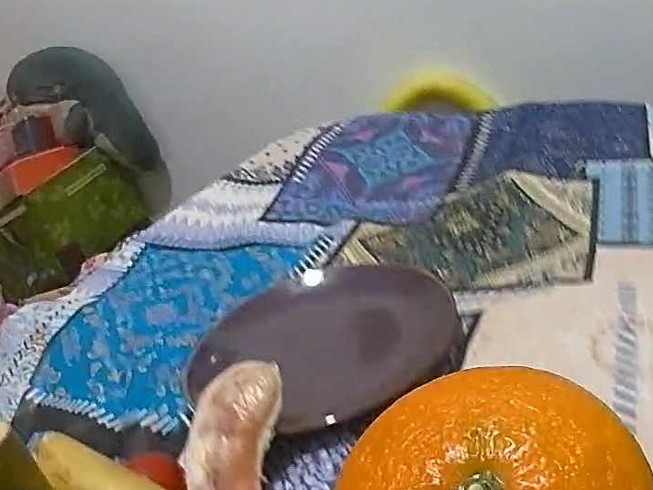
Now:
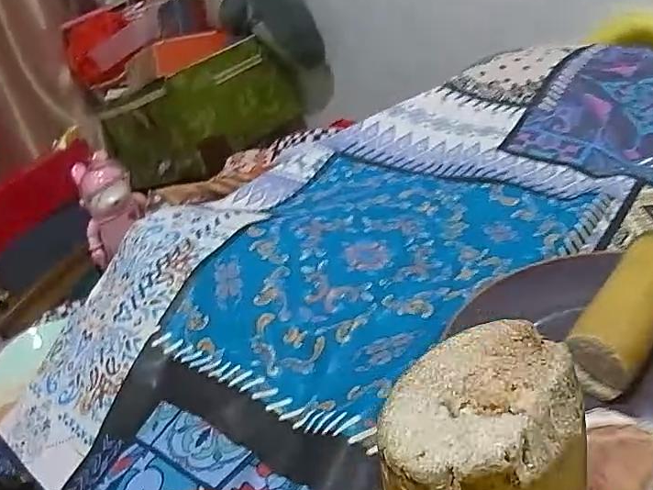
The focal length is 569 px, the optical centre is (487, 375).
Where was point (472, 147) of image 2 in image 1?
[241, 222]
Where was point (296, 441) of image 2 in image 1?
[115, 437]
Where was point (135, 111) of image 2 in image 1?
[1, 229]
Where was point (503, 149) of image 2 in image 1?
[262, 219]
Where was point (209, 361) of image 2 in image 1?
[63, 401]
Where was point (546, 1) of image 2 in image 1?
[343, 76]
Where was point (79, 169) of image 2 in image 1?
out of view
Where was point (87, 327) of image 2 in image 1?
out of view
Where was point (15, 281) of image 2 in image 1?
out of view
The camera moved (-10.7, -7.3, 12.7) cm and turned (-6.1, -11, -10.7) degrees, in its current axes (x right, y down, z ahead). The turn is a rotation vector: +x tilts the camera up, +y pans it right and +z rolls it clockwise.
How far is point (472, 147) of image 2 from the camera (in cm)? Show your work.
In image 1: (241, 222)
Lens distortion: too large to triangulate
Estimated depth ≈ 45.9 cm
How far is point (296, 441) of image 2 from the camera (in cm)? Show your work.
In image 1: (115, 437)
Lens distortion: too large to triangulate
Estimated depth ≈ 26.7 cm
